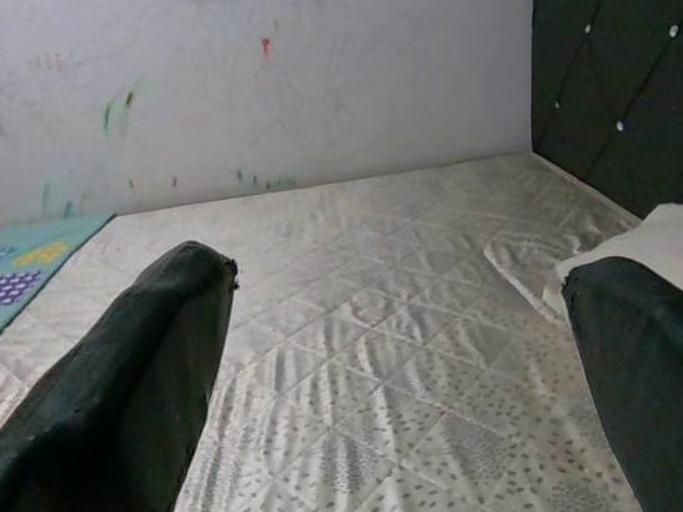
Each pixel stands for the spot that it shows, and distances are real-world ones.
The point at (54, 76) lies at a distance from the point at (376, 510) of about 51.2 inches.
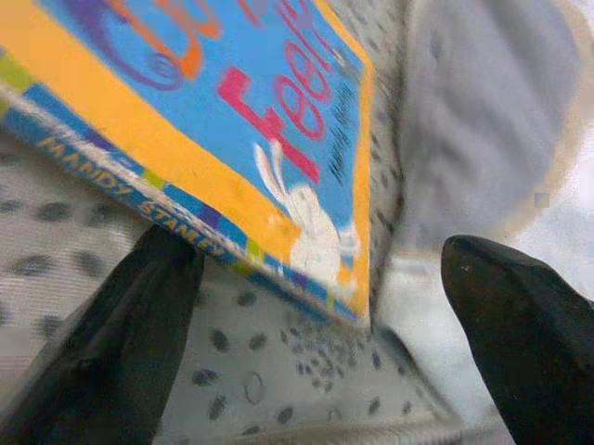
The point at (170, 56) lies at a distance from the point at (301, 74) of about 2.6 inches.
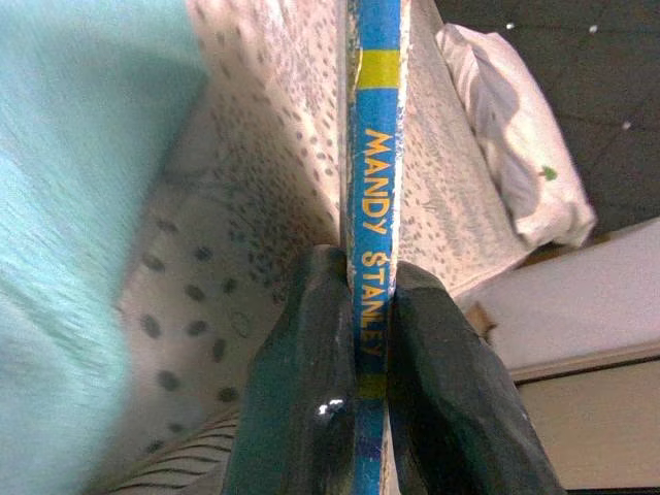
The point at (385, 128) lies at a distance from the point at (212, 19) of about 6.4 inches.
